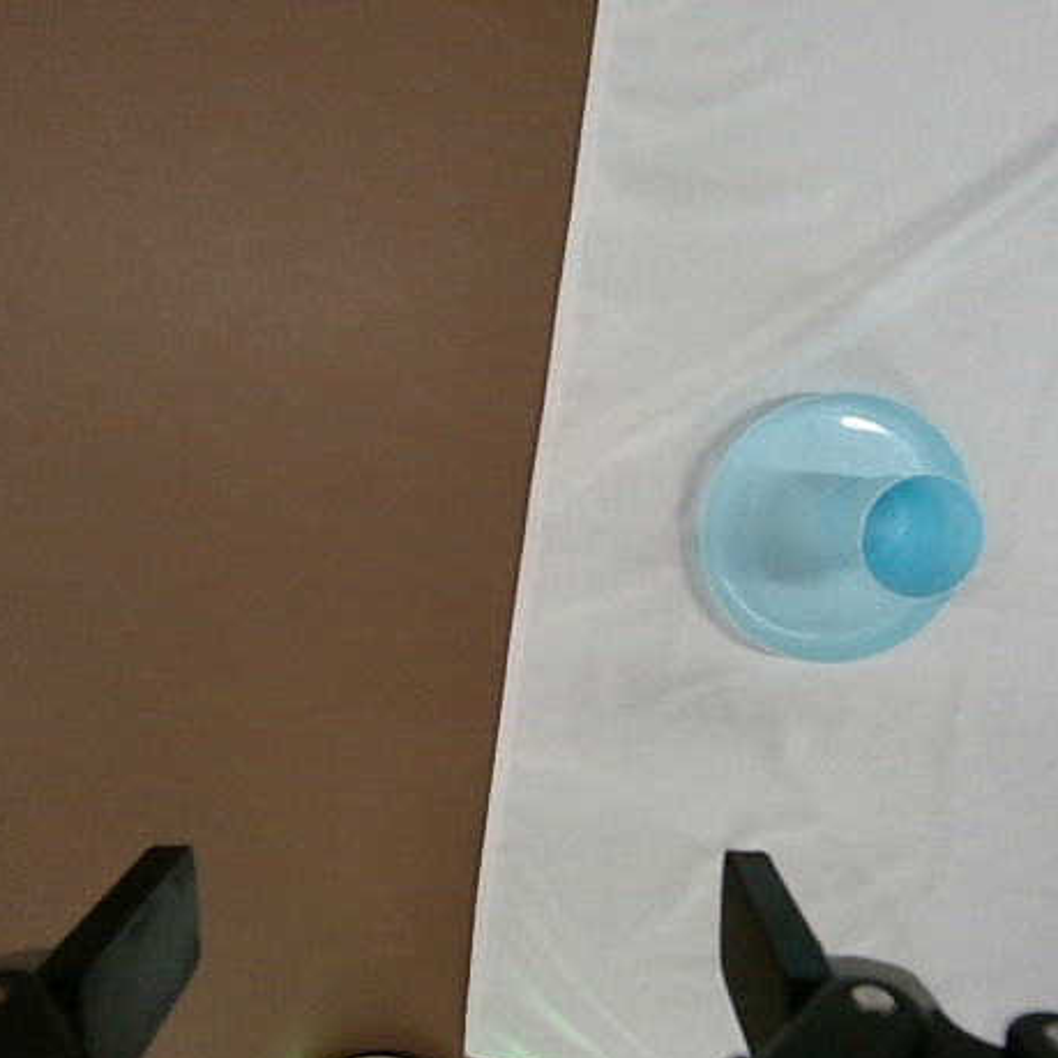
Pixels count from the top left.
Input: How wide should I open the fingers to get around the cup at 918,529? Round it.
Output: 7 cm
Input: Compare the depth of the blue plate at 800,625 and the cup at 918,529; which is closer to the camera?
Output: the cup
